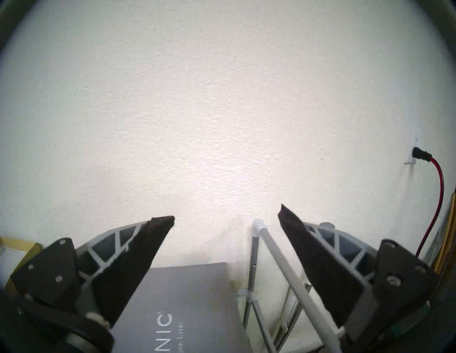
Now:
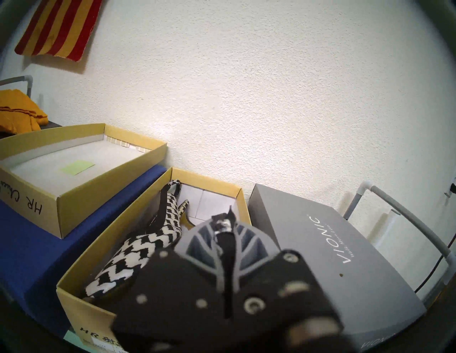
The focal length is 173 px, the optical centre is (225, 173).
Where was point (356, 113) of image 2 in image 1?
[214, 138]
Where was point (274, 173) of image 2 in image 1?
hidden
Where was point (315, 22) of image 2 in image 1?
[108, 44]
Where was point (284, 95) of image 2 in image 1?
[108, 155]
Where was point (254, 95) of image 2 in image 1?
[77, 169]
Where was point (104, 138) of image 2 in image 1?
[5, 247]
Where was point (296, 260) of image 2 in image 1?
on the gripper
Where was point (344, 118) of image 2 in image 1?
[200, 150]
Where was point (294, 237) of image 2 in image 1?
out of view
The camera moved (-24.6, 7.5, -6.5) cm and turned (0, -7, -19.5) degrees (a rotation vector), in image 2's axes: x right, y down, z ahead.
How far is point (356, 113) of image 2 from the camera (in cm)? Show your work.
In image 1: (214, 138)
Lens distortion: too large to triangulate
Depth ≈ 33.5 cm
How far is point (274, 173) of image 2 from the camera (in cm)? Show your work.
In image 1: hidden, so can't triangulate
Depth ≈ 38.7 cm
